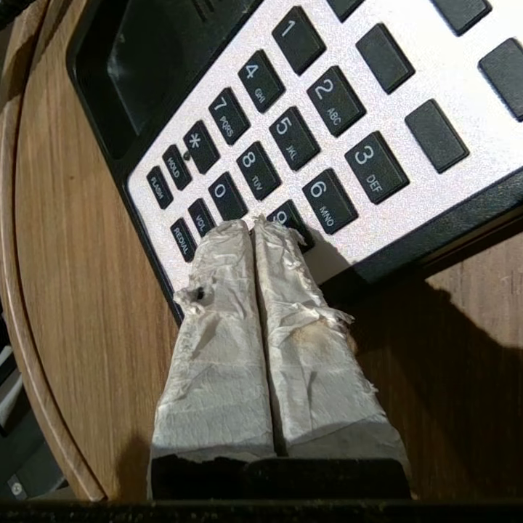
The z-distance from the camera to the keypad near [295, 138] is 12.7 centimetres.
